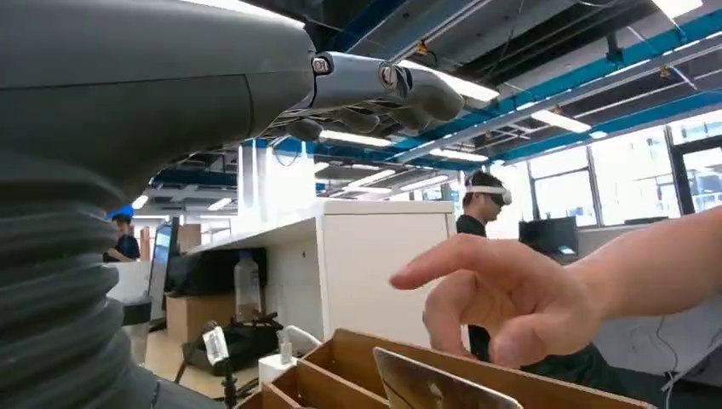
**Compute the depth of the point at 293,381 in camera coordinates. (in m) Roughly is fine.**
0.23 m

